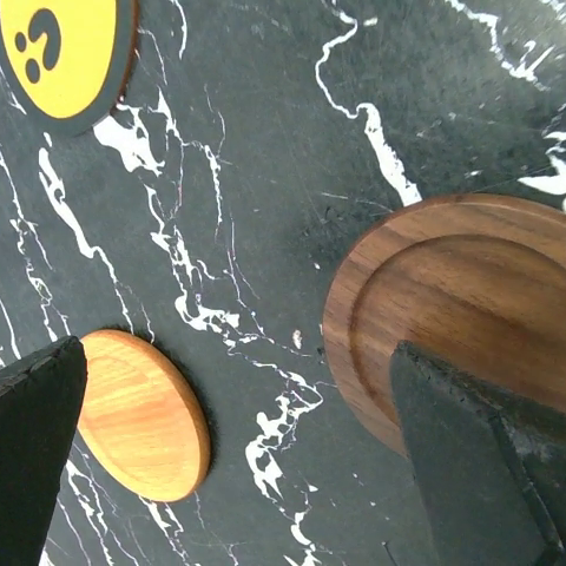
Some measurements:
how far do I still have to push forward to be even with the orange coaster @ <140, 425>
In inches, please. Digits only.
0.9
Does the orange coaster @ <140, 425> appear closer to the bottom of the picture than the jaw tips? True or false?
True.
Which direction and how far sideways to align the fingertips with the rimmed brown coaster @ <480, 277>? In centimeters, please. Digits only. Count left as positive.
-6.5
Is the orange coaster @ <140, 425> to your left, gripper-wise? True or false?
True.
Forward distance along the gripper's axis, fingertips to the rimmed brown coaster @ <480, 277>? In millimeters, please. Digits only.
7
